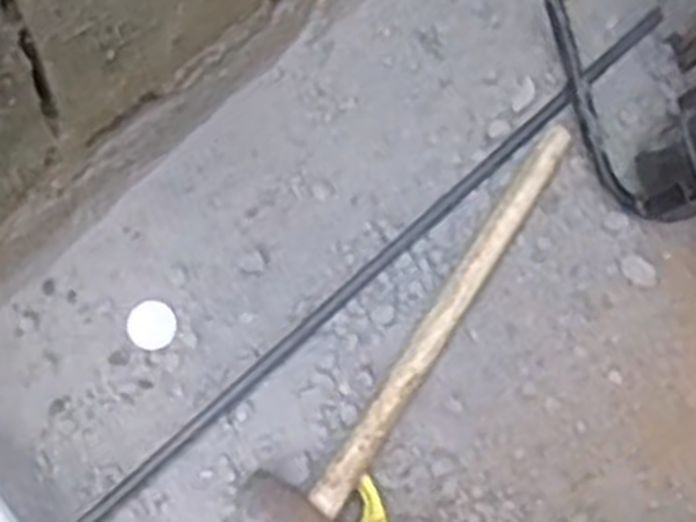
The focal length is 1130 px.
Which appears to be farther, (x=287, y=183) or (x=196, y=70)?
(x=287, y=183)

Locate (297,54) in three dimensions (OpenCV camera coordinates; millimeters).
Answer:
(-34, -140, 767)

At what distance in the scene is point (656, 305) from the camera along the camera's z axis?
0.756m

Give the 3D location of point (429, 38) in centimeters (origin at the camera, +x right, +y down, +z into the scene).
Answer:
(5.7, -15.6, 79.4)

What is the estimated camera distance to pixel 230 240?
29.18 inches

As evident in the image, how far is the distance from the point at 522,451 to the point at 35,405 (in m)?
0.310

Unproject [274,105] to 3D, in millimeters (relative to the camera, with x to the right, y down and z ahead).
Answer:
(-50, -105, 764)

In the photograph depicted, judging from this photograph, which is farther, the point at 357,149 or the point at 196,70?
the point at 357,149

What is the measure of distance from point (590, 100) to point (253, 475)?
0.337 m

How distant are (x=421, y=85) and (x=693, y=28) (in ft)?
0.605

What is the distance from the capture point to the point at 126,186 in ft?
2.363

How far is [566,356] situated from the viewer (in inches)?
29.24

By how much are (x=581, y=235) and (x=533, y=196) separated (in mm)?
55

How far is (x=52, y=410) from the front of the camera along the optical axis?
716 mm

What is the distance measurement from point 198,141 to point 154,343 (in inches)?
5.42

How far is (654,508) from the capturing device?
71.9 centimetres

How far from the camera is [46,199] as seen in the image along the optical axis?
2.173 feet

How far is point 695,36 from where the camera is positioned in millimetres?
688

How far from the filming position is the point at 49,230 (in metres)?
0.693

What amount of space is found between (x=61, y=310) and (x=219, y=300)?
0.102 meters

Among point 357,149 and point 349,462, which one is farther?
point 357,149
